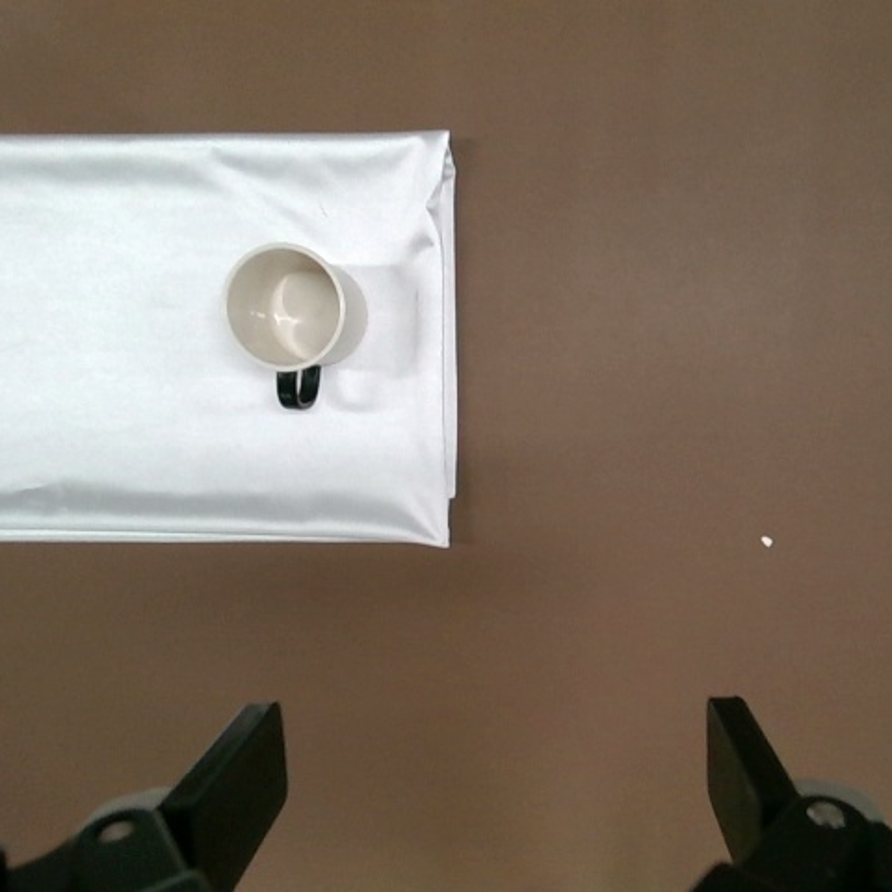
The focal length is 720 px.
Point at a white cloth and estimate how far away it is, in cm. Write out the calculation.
Position in the image: (108, 413)
Edges: (201, 136), (201, 539)
Apparent size = 539 - 136 = 403 px
Actual size ≈ 34.6 cm
Depth = focal length * actual size / apparent size = 720 * 34.6 / 403 = 61.8 cm
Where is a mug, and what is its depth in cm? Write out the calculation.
Position in the image: (290, 301)
Edges: (255, 359), (326, 262)
Apparent size = sqrt((326 - 255)^2 + (359 - 262)^2) = 120 px
Actual size ≈ 10.0 cm
Depth = focal length * actual size / apparent size = 720 * 10.0 / 120 = 60.0 cm
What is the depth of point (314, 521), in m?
0.63
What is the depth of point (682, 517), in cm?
63.1
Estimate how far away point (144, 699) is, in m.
0.66
